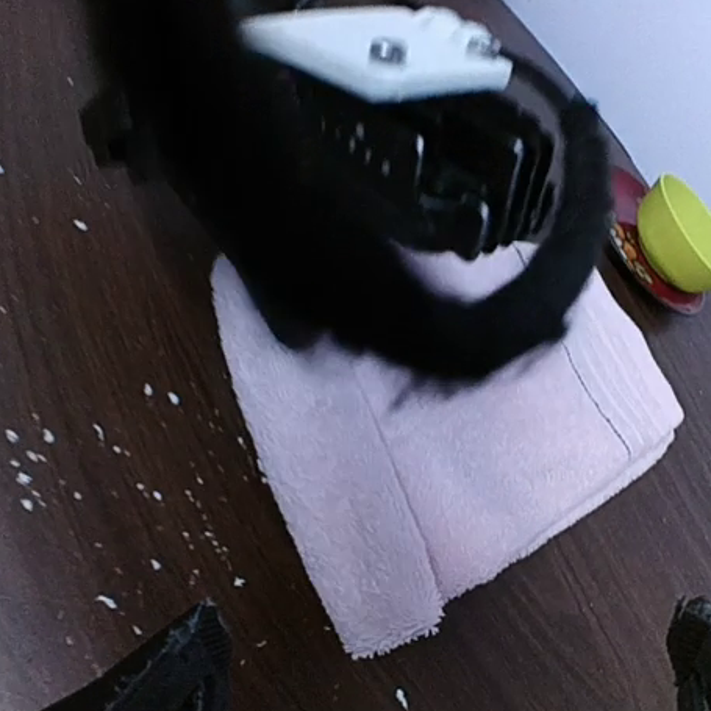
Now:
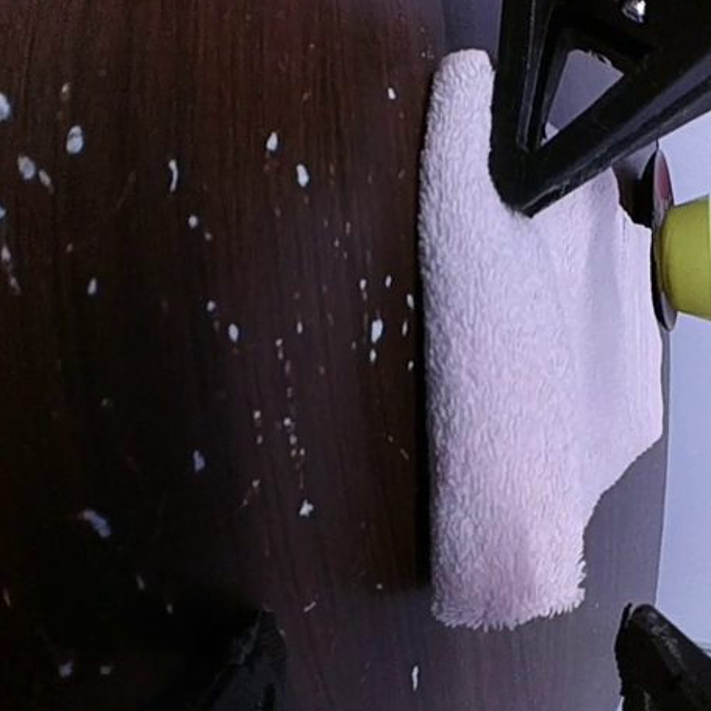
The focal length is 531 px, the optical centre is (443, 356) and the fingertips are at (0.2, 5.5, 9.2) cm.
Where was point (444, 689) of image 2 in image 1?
[451, 709]
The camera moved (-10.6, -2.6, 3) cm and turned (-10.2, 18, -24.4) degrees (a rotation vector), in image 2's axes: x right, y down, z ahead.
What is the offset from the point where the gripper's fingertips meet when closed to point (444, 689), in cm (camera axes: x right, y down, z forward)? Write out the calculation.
Same point in image 1: (451, 709)
Lens distortion: too large to triangulate
Depth by eye ≈ 15.4 cm
Right of the camera ≈ 0.0 cm
Down from the camera ≈ 11.2 cm
From the fingertips = (right, down, depth) − fingertips = (0.0, 11.2, 15.4) − (0.2, 5.5, 9.2) = (-0.2, 5.7, 6.2) cm
Is that point where the fingertips would close? no
